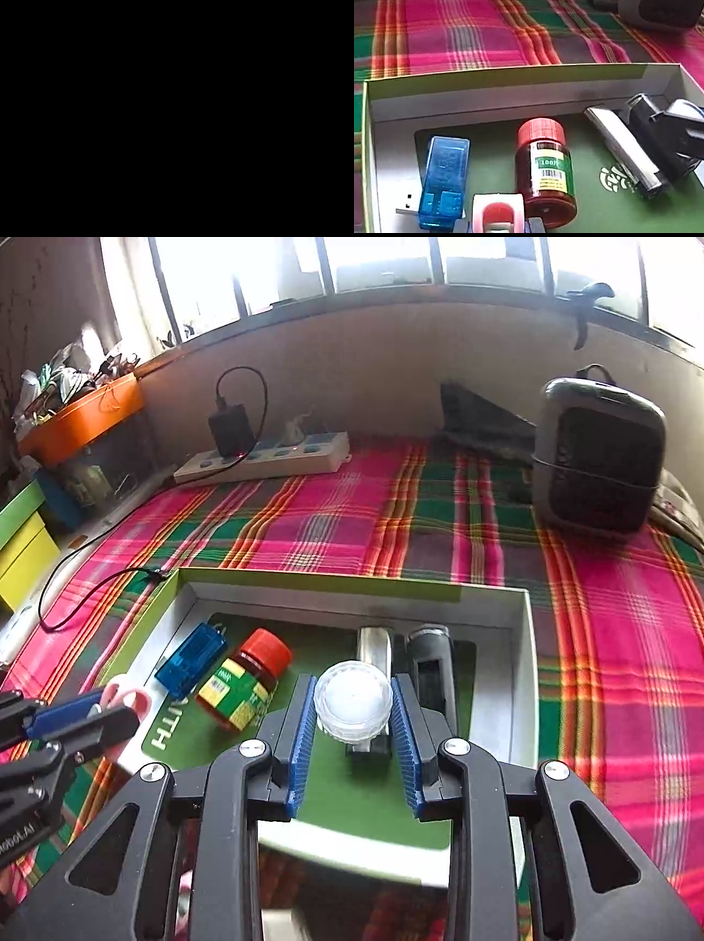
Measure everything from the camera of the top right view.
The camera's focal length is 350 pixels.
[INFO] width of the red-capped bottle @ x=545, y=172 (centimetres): 2.9
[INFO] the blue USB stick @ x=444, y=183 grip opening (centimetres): 2.2
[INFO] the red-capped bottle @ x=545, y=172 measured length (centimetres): 6.3
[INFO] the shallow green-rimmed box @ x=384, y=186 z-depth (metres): 0.188
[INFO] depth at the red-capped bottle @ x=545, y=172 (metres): 0.169
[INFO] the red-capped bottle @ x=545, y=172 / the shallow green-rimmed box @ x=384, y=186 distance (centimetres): 9.0
